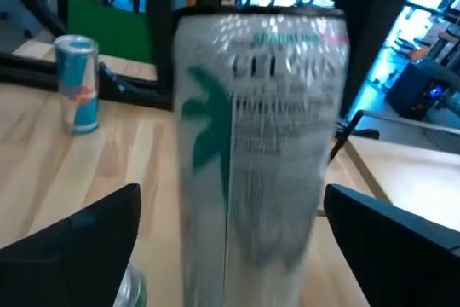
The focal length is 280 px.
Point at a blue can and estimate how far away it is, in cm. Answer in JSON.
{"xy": [76, 48], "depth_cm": 35.0}
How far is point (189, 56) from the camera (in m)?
0.070
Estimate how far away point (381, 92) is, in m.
3.164
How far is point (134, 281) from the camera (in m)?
0.165
